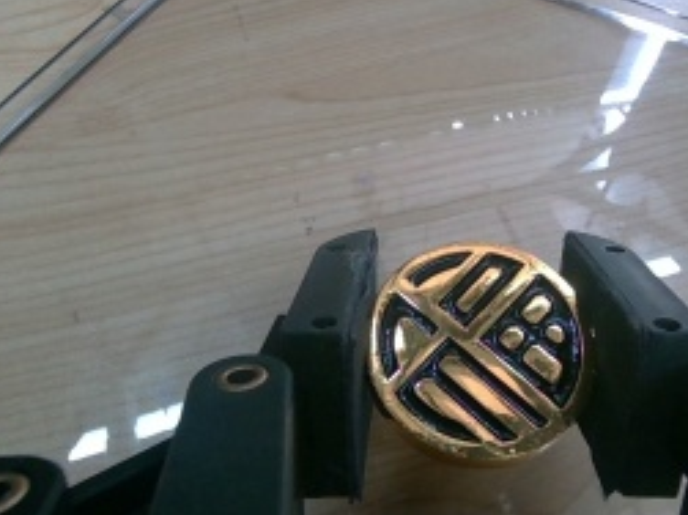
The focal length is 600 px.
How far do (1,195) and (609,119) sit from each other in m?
0.14

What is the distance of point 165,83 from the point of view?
15.8 centimetres

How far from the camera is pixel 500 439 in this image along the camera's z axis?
0.08 meters

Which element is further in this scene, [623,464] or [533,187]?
[533,187]

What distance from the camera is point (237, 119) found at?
0.493 feet

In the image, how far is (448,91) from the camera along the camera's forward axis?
15.1 centimetres

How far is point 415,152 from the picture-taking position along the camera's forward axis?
14.2cm

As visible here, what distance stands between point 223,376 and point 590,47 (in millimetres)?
138

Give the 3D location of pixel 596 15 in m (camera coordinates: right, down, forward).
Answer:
(0.072, -0.070, 0.163)

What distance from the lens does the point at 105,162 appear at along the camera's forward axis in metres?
0.15

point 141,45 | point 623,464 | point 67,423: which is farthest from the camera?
point 141,45

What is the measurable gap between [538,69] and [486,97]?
18 mm

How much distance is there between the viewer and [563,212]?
13.1 cm

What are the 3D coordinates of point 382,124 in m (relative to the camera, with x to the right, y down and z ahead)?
(0.010, -0.033, 0.147)

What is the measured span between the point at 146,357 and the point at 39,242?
0.126ft

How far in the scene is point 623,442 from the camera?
0.07 m

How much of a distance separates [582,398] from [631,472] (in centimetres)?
1.1

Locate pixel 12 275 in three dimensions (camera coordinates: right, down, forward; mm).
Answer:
(-68, 4, 132)

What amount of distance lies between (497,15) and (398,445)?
0.12 meters

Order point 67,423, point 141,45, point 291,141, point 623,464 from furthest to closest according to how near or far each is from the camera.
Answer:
point 141,45 > point 291,141 > point 67,423 > point 623,464

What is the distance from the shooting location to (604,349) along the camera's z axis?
79 millimetres

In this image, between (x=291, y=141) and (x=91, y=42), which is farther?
(x=91, y=42)
